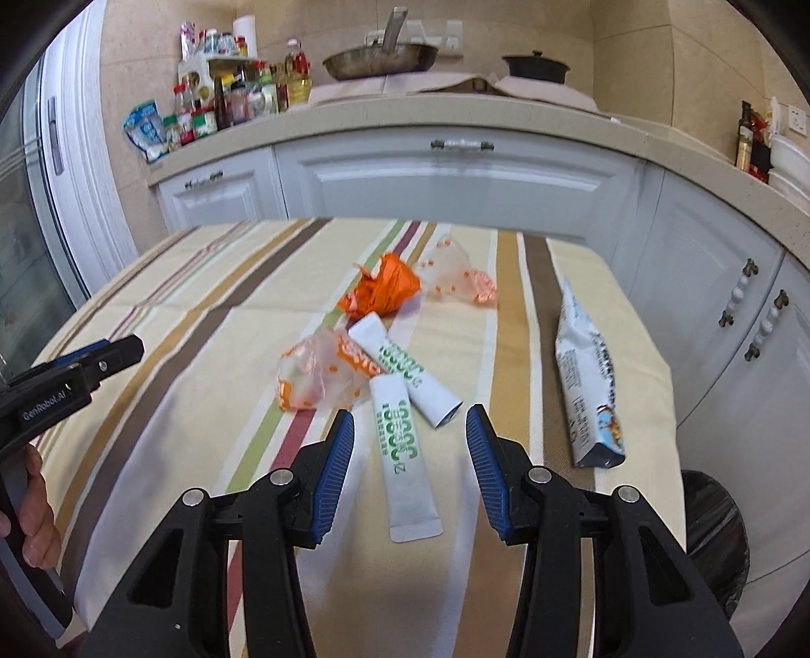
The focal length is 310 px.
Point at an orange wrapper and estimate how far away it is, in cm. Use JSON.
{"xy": [395, 284], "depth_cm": 21.4}
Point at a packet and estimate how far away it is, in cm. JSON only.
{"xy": [583, 357], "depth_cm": 16.4}
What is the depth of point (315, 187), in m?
0.583
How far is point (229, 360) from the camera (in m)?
0.205
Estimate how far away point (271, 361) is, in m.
0.203
